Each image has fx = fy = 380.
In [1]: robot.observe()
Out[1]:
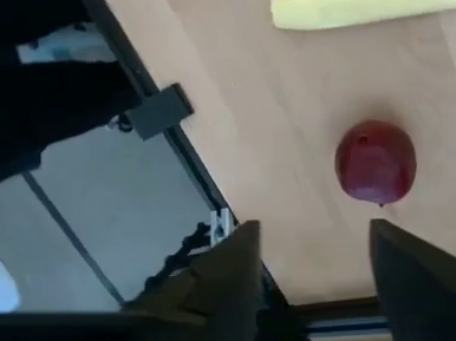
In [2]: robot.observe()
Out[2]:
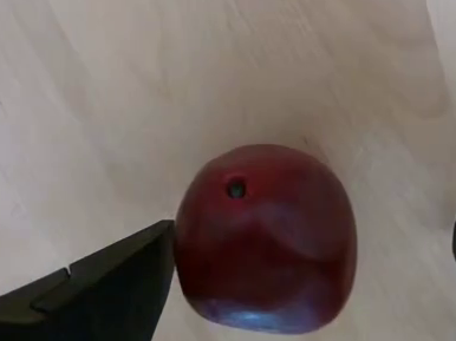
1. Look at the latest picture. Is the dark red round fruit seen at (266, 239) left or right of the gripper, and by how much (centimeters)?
Left by 1.3 centimeters
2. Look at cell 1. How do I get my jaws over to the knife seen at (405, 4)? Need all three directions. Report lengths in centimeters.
Right by 5.1 centimeters; up by 6.6 centimeters; forward by 10.3 centimeters
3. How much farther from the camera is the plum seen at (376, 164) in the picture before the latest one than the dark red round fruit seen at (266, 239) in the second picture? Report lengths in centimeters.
12.4 centimeters
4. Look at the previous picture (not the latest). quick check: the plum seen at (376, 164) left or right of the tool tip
Right
